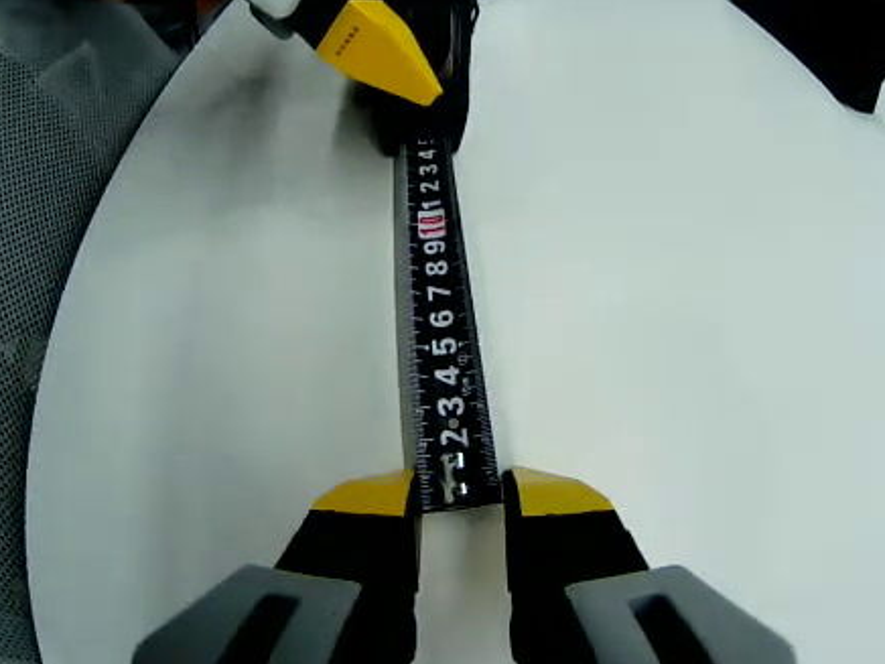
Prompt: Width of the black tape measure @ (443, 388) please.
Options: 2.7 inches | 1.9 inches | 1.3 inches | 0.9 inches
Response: 0.9 inches

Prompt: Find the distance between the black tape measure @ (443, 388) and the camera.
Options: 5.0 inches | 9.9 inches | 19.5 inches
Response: 5.0 inches

